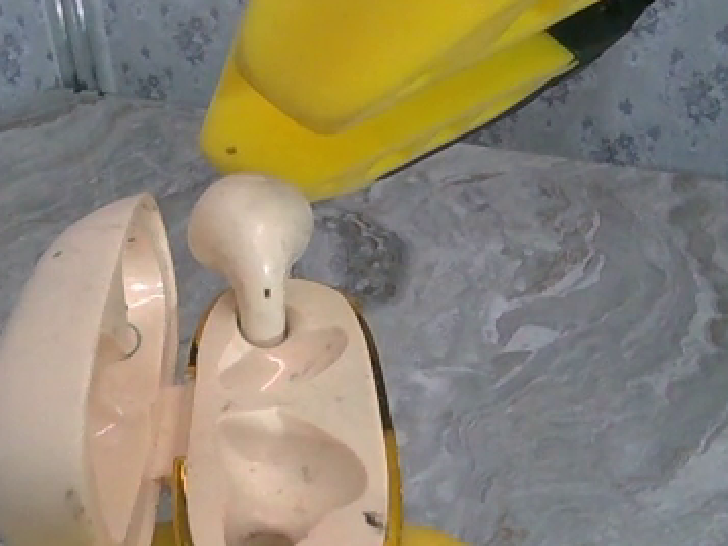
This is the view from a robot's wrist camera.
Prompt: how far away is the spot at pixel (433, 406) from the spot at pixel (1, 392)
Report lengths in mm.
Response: 360mm

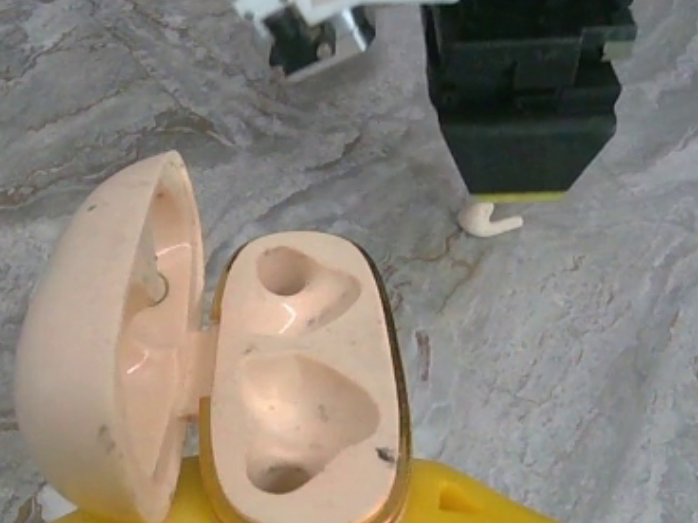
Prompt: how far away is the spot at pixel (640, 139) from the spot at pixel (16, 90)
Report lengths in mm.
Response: 335mm

